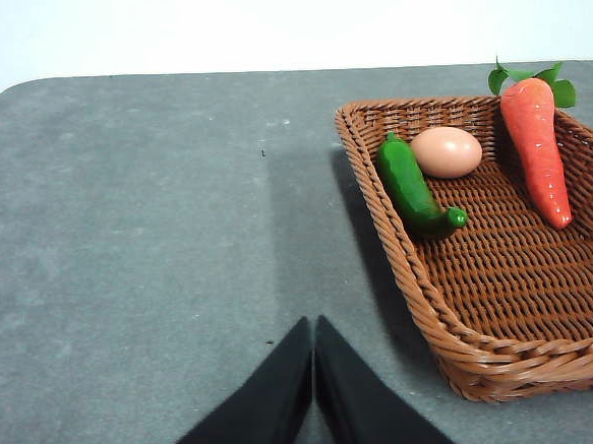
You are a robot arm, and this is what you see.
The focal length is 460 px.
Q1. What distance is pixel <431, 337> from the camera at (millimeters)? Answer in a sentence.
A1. The z-distance from the camera to pixel <431, 337> is 190 millimeters.

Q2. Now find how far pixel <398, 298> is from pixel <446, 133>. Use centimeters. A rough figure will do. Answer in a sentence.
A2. distance from pixel <446, 133> to pixel <398, 298> is roughly 16 centimeters

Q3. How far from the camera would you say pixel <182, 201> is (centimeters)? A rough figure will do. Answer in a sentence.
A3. Pixel <182, 201> is at a depth of 40 centimeters.

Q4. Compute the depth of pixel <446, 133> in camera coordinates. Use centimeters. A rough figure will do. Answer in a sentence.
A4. The camera is separated from pixel <446, 133> by 38 centimeters.

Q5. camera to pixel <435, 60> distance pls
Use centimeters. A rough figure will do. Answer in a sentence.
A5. From the viewpoint of this photo, pixel <435, 60> is 71 centimeters away.

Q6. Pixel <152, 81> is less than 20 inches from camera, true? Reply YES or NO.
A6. NO

